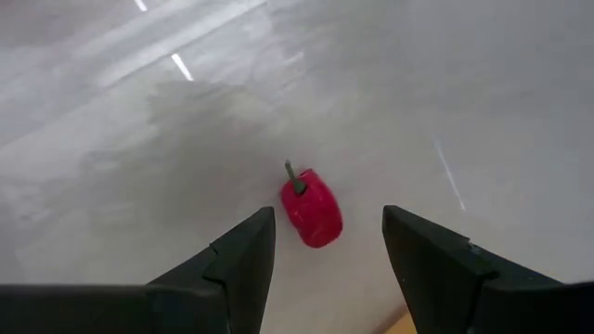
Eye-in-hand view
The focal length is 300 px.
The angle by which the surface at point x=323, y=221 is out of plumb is 83°.
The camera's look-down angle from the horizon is 68°.
